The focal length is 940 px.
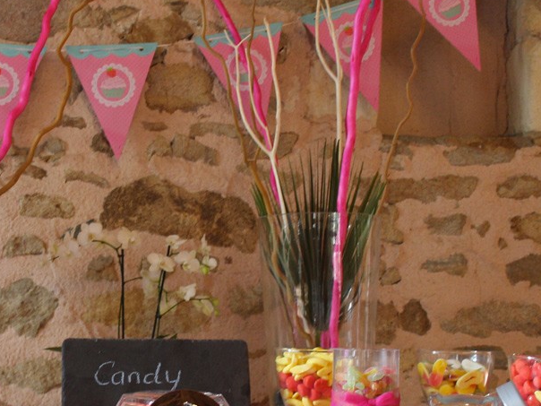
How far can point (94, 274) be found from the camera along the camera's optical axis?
2202mm

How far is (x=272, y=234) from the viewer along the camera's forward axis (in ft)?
5.73

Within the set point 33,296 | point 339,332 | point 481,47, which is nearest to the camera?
point 339,332

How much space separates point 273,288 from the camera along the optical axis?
1758 mm

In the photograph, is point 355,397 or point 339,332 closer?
point 355,397

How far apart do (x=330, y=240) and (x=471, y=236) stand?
0.78m

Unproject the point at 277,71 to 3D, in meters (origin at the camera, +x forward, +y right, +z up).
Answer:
(2.34, 0.01, 0.32)

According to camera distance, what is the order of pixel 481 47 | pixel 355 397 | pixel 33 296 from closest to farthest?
pixel 355 397, pixel 33 296, pixel 481 47

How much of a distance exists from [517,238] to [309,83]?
0.63 m

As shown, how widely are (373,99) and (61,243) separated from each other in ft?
2.68

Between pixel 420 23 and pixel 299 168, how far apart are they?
1.83ft

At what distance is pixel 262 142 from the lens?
7.43ft

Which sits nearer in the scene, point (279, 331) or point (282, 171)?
point (279, 331)

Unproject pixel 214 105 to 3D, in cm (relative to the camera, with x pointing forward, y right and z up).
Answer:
(229, -14, 23)

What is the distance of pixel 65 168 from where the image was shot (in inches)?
87.4

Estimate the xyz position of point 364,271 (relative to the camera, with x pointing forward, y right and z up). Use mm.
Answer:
(1730, 167, -124)

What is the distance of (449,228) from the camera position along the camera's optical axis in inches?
92.8

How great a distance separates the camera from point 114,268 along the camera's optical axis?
2212mm

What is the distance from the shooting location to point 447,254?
7.72ft

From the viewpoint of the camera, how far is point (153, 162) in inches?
88.9

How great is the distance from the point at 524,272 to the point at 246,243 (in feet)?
2.23

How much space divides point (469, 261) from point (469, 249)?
3 cm

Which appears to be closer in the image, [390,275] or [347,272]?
[347,272]
